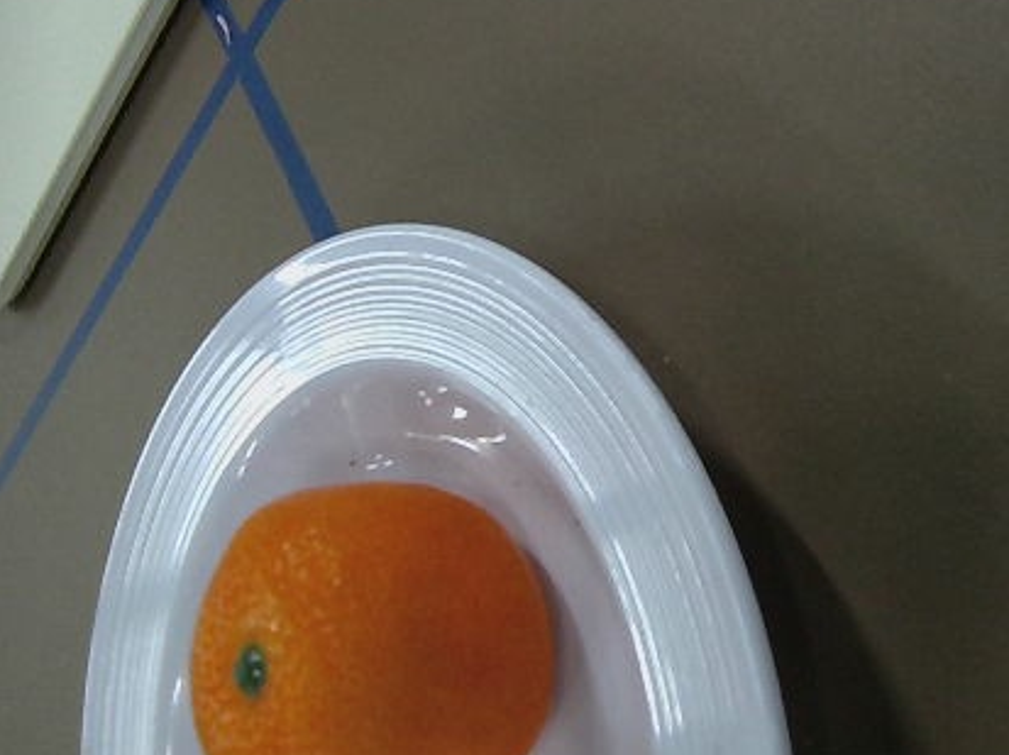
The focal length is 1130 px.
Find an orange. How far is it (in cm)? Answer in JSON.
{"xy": [370, 673], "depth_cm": 19.4}
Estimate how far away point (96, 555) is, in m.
0.387
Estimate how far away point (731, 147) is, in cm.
23.1
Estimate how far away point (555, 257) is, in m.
0.260
